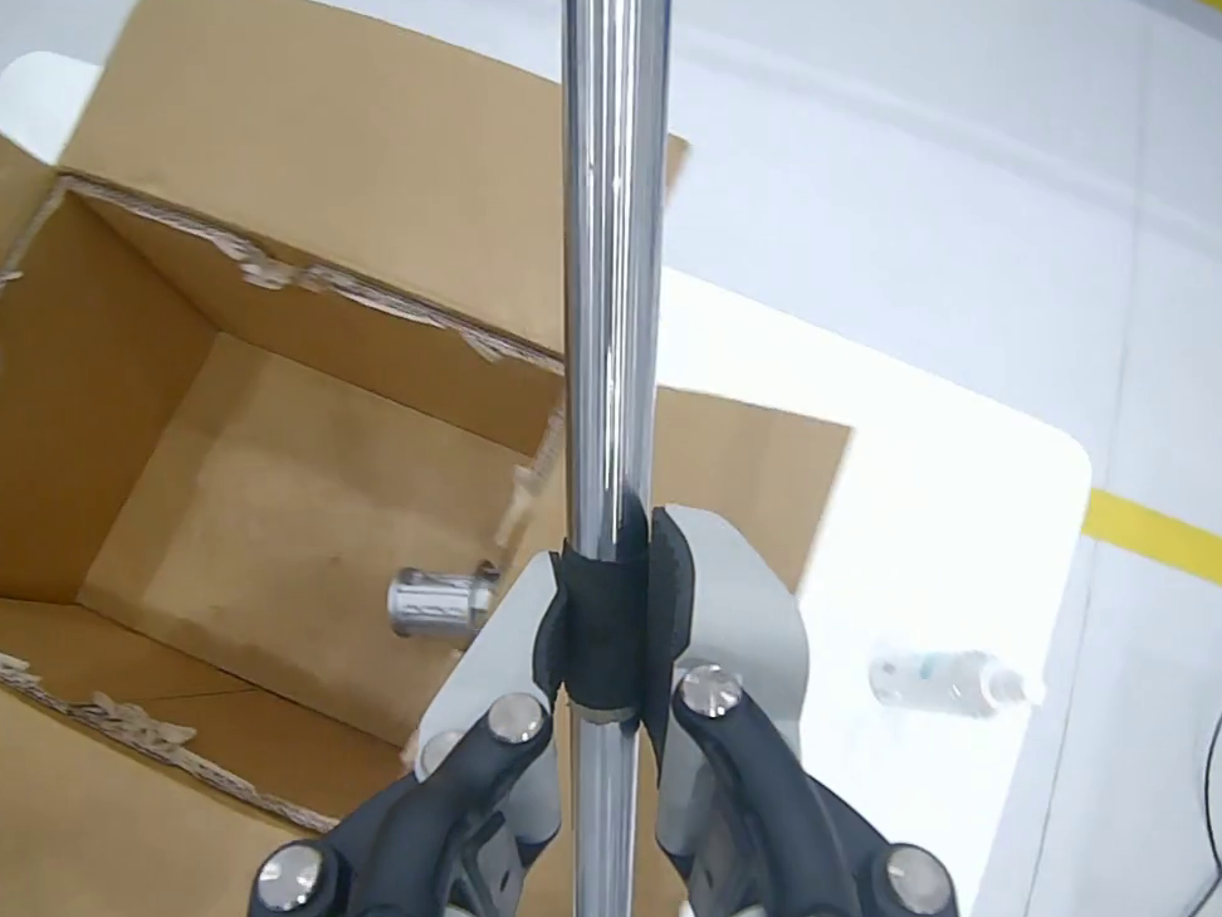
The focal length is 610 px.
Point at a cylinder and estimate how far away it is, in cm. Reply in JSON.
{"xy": [430, 600], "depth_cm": 36.4}
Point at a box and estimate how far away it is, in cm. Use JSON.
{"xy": [19, 457], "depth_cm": 32.0}
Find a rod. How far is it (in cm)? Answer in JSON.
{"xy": [612, 179], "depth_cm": 9.2}
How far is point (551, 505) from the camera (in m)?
0.256
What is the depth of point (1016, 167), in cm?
126.6
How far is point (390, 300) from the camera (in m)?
0.286
